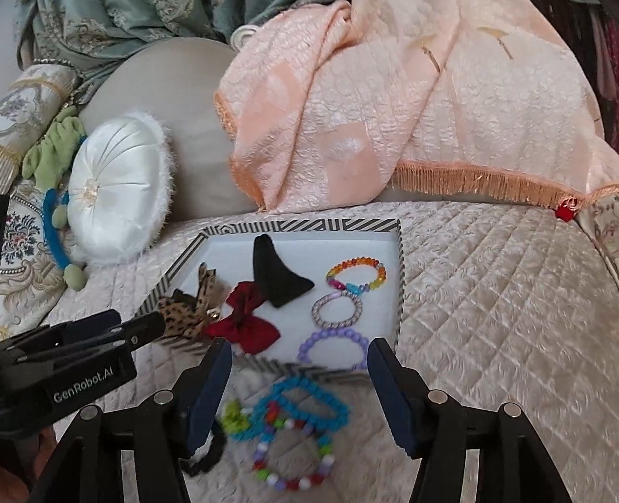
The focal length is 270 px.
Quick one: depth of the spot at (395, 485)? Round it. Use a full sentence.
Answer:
Seen from the camera, the spot at (395, 485) lies at a depth of 14 centimetres.
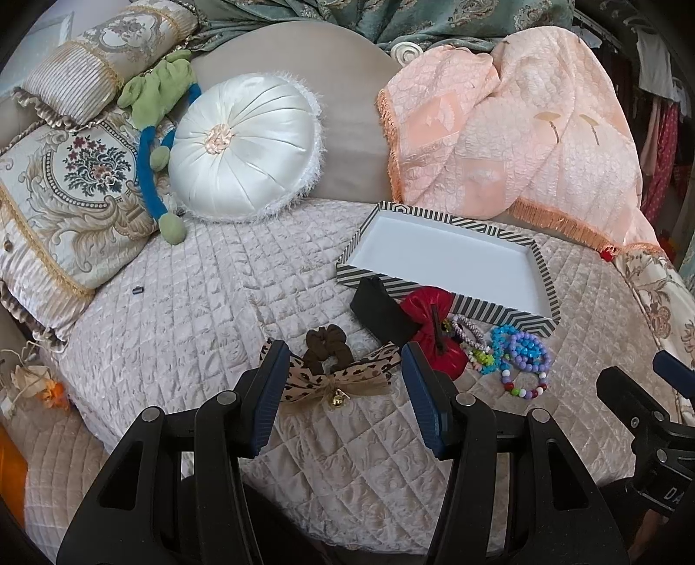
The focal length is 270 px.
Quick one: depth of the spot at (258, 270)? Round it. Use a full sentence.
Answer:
Seen from the camera, the spot at (258, 270) lies at a depth of 41 centimetres.
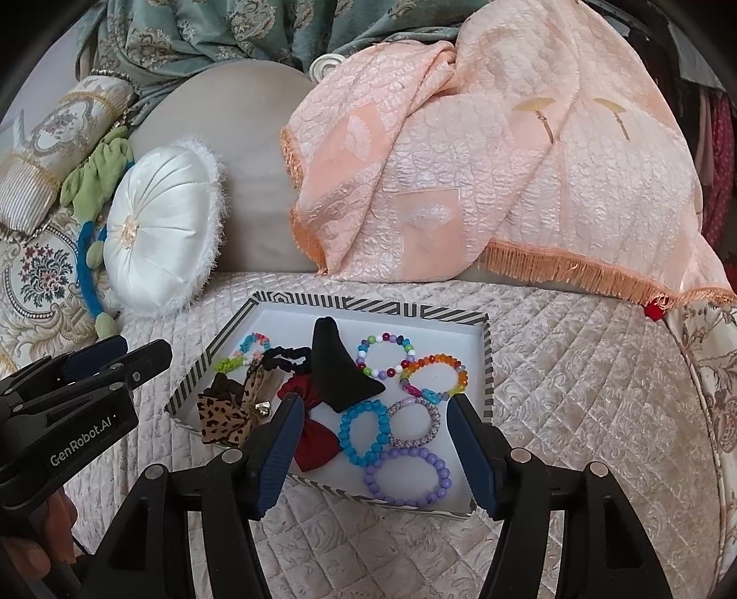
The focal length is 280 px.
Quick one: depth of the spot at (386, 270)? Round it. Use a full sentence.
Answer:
Seen from the camera, the spot at (386, 270) lies at a depth of 44 centimetres.
